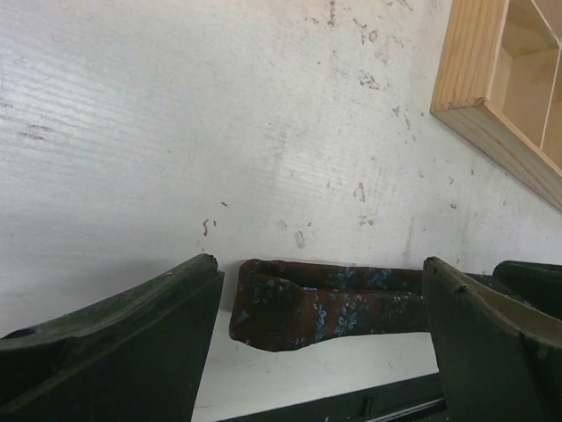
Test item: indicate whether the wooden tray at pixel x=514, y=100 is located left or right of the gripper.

Right.

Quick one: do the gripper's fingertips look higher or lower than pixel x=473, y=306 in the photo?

Higher.

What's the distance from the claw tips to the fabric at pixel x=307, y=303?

~65 mm.

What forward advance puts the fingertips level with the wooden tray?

~259 mm.

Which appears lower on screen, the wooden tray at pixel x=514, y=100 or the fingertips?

The fingertips.

